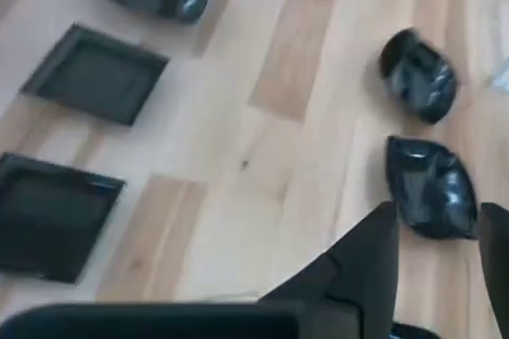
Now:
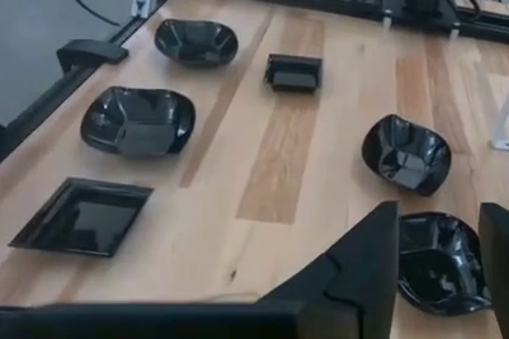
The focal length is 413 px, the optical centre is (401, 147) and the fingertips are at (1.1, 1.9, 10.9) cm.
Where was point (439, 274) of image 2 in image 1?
[430, 202]
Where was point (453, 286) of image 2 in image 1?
[439, 214]
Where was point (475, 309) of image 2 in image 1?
[454, 237]
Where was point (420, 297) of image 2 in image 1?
[406, 217]
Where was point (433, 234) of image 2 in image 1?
[430, 164]
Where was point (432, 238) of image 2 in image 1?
[428, 167]
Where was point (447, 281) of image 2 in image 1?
[433, 208]
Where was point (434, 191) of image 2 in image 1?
[436, 121]
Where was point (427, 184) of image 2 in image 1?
[431, 115]
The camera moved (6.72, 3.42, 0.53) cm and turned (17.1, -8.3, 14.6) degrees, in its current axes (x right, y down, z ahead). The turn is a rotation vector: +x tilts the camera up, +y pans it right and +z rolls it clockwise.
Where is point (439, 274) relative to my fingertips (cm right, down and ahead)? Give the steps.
Same point in image 1: (430, 202)
Lens distortion: small
With the camera's turn undone = (430, 202) rotated by (-17.1, 8.3, -14.6) degrees = (528, 320)
Shift in x = 528 − 439 = 89 px
Pixels from centre = 528 − 401 = 127 px
Depth = (focal length × move right − pixels from centre × move ahead) ÷ shift = (413 × 6.72 − 127 × 0.53) ÷ 89 = (2775.36 − 67.31) ÷ 89 = 2708.05 ÷ 89 = 30.4 cm
Right of the camera = (x − centre x) × depth ÷ focal length = (439 − 401) × 30.4 ÷ 413 = 2.8 cm
Down from the camera = (y − centre y) × depth ÷ focal length = (274 − 147) × 30.4 ÷ 413 = 9.3 cm
Offset = (right, down, depth) − fingertips = (2.8, 9.3, 30.4) − (1.1, 1.9, 10.9) = (1.7, 7.4, 19.5) cm
Between the fingers? no
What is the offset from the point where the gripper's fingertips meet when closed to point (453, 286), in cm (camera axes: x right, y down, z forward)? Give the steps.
Same point in image 1: (439, 214)
Lens distortion: small
With the camera's turn undone = (439, 214) rotated by (-17.1, 8.3, -14.6) degrees = (542, 332)
Shift in x = 542 − 453 = 89 px
Pixels from centre = 542 − 401 = 141 px
Depth = (focal length × move right − pixels from centre × move ahead) ÷ shift = (413 × 6.72 − 141 × 0.53) ÷ 89 = (2775.36 − 74.73) ÷ 89 = 2700.63 ÷ 89 = 30.3 cm
Right of the camera = (x − centre x) × depth ÷ focal length = (453 − 401) × 30.3 ÷ 413 = 3.8 cm
Down from the camera = (y − centre y) × depth ÷ focal length = (286 − 147) × 30.3 ÷ 413 = 10.2 cm
Offset = (right, down, depth) − fingertips = (3.8, 10.2, 30.3) − (1.1, 1.9, 10.9) = (2.7, 8.3, 19.4) cm
Between the fingers? no
